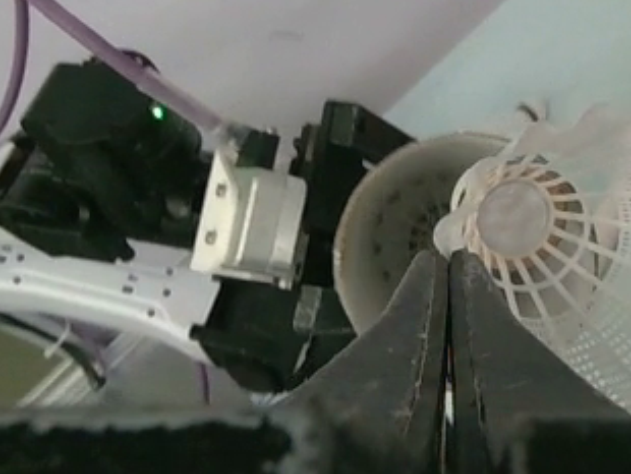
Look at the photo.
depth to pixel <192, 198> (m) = 0.424
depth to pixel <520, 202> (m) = 0.178
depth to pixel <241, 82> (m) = 0.876
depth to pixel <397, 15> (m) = 0.880
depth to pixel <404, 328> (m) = 0.103
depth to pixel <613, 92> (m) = 0.668
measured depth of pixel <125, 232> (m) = 0.449
